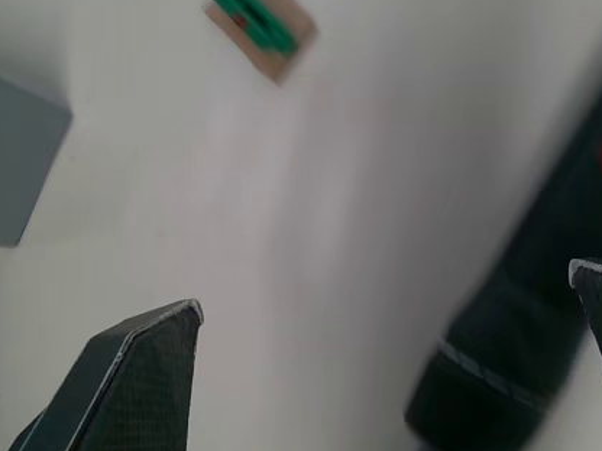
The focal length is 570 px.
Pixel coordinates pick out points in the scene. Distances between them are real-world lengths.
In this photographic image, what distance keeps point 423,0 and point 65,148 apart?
15.4 centimetres

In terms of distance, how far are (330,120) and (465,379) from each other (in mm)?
106

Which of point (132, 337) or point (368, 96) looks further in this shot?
point (368, 96)

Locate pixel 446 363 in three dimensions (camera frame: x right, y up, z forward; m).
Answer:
(0.042, -0.040, 0.159)

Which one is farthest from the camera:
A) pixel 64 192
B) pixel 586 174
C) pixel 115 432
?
pixel 64 192

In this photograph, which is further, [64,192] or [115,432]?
[64,192]

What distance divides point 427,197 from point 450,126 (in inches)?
1.03

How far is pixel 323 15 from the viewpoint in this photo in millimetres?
216

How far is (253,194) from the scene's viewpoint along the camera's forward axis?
0.22 meters

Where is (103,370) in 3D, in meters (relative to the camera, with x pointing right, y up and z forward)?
(-0.025, -0.018, 0.072)

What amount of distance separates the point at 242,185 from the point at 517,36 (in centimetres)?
11.2

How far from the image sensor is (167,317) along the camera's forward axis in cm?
9.1

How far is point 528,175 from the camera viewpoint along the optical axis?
0.19 metres

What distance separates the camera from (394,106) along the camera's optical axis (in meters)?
0.20

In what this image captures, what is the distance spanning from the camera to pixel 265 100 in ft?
0.72

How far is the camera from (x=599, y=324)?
0.09 m

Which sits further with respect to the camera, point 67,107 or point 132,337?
point 67,107

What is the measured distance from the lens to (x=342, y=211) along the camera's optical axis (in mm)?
206

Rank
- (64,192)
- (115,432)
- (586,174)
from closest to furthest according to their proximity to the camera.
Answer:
(115,432), (586,174), (64,192)

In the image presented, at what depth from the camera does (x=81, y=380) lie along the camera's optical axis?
7.1 centimetres

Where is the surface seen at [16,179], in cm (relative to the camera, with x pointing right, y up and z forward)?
(-11.8, 1.9, 24.4)

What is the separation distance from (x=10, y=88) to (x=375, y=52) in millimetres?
139

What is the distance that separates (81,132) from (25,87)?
3.6 cm
